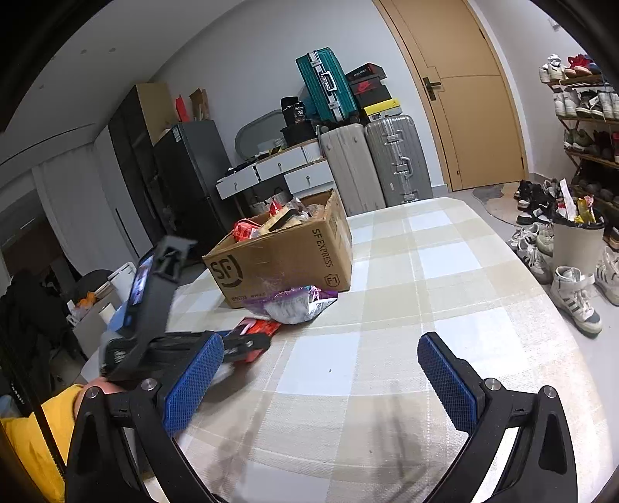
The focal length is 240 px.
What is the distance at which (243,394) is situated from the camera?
0.22 metres

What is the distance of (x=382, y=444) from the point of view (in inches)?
5.47

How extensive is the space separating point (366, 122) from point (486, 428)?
1923 millimetres

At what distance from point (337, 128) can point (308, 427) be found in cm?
178.9

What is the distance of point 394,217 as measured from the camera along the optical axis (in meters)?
0.53

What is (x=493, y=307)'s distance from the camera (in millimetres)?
207

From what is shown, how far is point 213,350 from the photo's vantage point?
0.325 feet

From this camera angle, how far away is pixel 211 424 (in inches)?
7.67

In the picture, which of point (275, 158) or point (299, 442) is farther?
point (275, 158)

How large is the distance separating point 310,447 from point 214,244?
2.51 metres

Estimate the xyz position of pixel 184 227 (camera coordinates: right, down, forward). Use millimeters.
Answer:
(-1560, -477, 2373)

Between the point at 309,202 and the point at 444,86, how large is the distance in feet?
7.28

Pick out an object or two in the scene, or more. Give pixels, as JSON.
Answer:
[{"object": "yellow sleeve", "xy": [38, 433]}]

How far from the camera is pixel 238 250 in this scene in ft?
1.07

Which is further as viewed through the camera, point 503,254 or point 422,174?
point 422,174

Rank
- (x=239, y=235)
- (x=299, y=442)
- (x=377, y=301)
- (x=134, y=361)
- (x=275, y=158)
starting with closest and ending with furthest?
(x=134, y=361), (x=299, y=442), (x=377, y=301), (x=239, y=235), (x=275, y=158)

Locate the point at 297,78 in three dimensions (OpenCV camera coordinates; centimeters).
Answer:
(-23.0, -184.9, 174.5)

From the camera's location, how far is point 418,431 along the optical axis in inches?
5.41
